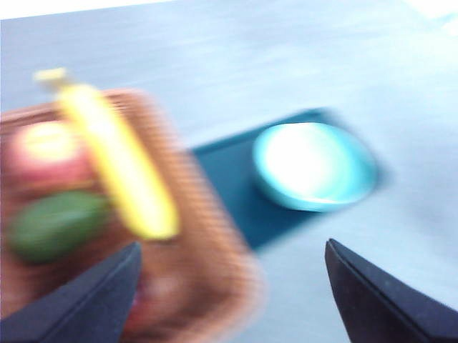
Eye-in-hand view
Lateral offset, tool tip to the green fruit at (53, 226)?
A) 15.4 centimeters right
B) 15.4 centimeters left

B)

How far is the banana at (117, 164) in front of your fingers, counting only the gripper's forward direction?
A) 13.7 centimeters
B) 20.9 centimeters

B)

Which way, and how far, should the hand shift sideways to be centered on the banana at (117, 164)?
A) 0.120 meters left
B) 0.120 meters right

A)

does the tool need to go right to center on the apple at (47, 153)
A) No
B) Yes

A)

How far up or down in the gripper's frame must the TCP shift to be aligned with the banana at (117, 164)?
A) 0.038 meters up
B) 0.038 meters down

B)

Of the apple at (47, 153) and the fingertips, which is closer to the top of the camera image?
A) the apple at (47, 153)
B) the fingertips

A)

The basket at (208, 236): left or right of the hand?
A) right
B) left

B)

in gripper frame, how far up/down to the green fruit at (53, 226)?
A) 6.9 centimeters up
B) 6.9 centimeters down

B)

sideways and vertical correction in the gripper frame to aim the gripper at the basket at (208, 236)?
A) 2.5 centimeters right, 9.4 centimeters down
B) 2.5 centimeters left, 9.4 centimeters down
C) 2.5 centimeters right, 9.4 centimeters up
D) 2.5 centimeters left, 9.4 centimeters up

B)

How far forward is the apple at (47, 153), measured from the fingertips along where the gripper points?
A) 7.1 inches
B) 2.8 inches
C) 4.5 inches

A)

